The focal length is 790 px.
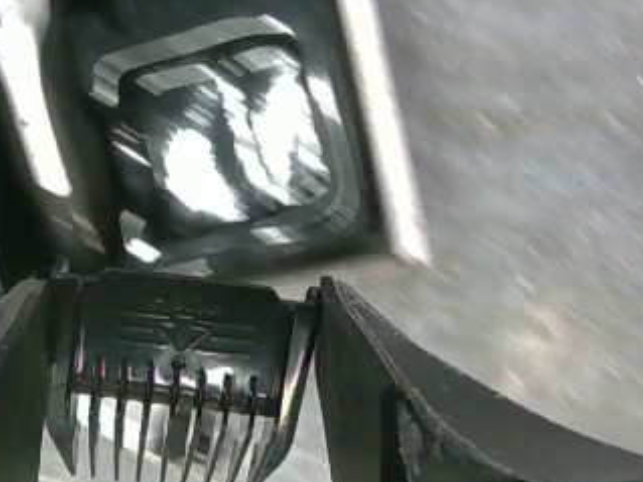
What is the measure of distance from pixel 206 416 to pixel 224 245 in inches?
3.16

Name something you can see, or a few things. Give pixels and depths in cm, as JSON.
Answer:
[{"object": "small black toothed comb guard", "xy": [172, 394], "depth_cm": 13.9}, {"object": "glossy empty pocket", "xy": [222, 152], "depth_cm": 21.9}, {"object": "black-and-silver electric clipper", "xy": [182, 347], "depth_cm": 13.8}]

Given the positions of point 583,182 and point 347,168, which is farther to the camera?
point 583,182

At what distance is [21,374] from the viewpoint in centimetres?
9.7

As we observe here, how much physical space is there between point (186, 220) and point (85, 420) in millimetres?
85

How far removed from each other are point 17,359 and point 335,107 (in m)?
0.125

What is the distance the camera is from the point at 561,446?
8.1 centimetres

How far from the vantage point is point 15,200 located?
0.746 feet

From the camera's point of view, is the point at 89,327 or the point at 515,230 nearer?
the point at 89,327

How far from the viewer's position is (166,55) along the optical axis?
0.716 ft

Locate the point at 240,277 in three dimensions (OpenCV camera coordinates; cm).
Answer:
(-2.2, 1.0, 21.7)

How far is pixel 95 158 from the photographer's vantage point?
0.742 feet

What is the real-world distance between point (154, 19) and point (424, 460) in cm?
17.5

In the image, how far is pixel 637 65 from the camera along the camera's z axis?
25.4 cm

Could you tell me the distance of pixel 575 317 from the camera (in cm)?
26.3

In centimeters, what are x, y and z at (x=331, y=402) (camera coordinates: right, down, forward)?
(0.1, 2.4, 12.1)

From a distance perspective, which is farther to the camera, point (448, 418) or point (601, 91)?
point (601, 91)

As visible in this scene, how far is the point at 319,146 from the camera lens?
0.694ft
